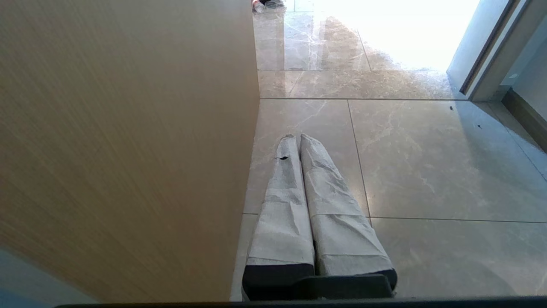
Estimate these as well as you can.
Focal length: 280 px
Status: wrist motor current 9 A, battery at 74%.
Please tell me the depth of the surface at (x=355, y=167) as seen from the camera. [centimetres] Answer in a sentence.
The surface at (x=355, y=167) sits about 98.2cm away.

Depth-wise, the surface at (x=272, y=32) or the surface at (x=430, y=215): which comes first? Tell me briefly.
the surface at (x=430, y=215)

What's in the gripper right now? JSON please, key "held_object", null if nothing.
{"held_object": null}

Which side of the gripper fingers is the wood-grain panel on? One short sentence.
The wood-grain panel is to the left of the gripper fingers.

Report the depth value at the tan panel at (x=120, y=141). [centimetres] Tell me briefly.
About 24.7cm.

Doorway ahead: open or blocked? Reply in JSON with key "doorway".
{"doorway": "open"}

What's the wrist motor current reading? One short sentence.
The wrist motor current is 9 A.

